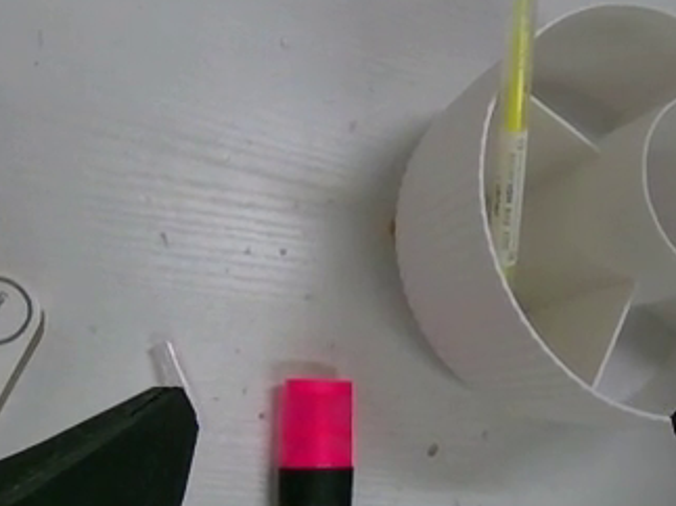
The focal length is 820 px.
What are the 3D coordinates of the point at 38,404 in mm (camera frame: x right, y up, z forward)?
(-97, -50, 283)

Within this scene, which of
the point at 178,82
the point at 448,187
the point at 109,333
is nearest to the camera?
the point at 448,187

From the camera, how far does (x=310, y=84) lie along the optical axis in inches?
13.36

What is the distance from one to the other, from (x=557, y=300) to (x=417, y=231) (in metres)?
0.059

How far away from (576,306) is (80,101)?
18.9 cm

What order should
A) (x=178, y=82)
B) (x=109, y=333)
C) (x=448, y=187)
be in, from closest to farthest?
(x=448, y=187), (x=109, y=333), (x=178, y=82)

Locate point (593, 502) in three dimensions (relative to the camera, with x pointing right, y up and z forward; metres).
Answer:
(0.112, -0.110, 0.341)

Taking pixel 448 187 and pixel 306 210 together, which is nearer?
pixel 448 187

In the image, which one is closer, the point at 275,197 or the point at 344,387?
the point at 344,387

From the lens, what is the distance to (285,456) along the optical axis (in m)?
0.295

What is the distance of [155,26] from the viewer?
1.061ft

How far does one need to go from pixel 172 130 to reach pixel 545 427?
0.631 feet

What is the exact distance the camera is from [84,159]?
1.000ft

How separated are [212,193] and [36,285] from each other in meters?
0.068

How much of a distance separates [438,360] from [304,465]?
0.242 feet

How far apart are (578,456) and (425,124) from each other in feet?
0.522

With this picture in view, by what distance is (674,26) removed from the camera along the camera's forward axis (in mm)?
290

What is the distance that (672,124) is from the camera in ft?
0.844

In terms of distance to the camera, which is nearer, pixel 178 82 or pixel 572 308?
pixel 572 308

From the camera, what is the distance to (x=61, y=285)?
0.294 m

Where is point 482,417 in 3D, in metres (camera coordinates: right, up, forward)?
(0.060, -0.068, 0.333)

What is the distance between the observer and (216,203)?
0.317 meters

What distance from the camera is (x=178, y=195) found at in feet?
1.026
